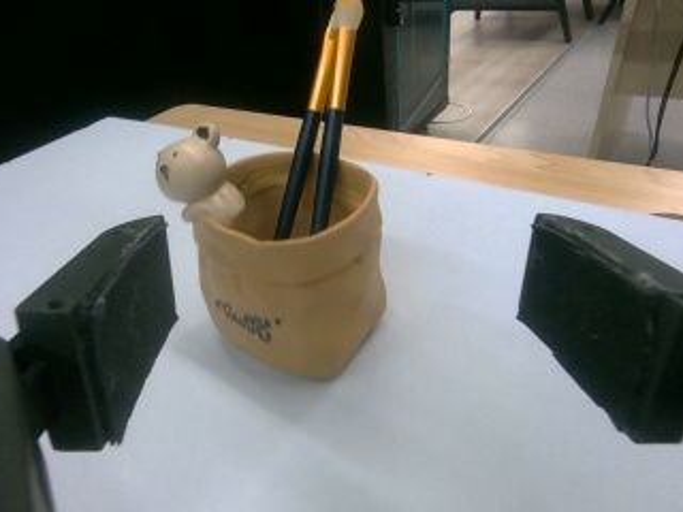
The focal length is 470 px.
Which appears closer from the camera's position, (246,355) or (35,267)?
(246,355)

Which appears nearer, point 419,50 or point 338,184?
point 338,184

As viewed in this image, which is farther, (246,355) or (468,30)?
(468,30)

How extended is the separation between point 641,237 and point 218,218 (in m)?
0.225

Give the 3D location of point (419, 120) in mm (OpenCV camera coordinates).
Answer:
(314, -552, 1909)

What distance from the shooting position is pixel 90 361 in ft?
0.221

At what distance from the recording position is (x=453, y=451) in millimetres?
173

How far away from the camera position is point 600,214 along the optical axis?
0.281 metres

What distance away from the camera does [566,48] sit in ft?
8.822

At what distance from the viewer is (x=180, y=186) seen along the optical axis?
16.7 cm

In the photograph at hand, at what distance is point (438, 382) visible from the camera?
7.79 inches

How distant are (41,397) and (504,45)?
3269 millimetres

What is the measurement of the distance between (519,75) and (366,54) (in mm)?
1392

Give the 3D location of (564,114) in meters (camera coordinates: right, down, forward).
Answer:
(0.936, -0.598, 2.001)

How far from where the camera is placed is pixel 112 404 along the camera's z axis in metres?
0.072

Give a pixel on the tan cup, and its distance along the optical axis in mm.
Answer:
(291, 284), 167 mm

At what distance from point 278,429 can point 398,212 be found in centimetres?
16.6

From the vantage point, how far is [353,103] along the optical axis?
4.802 feet
